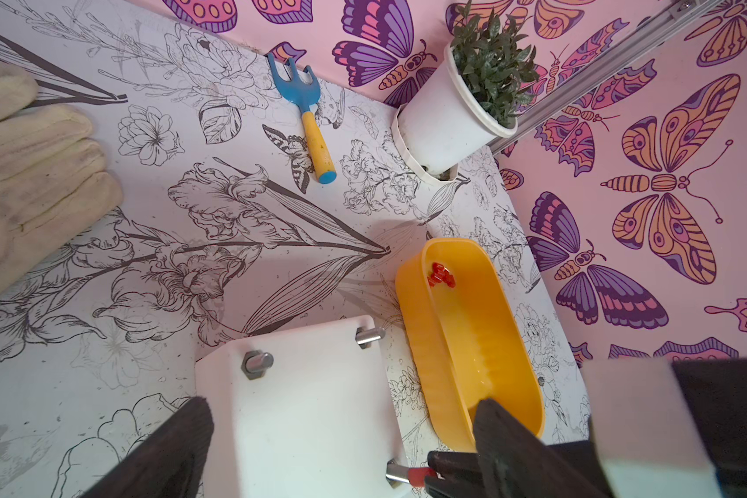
Needed: the hand-frame displacement taking the fingertips to the cream glove. Report lengths in cm. Answer in JSON. Use signs: + is left and up and forward. Answer: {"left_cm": 23.1, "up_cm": 2.8, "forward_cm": 14.8}
How much do the fingers need to go left or right to get in line with the yellow tray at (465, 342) (cm)? Answer in JSON. Count left as positive. Answer: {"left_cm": -18.3}
In the direction the gripper is pointing, how far off is the yellow tray (cm)? Answer in JSON. Answer: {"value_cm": 27.4}
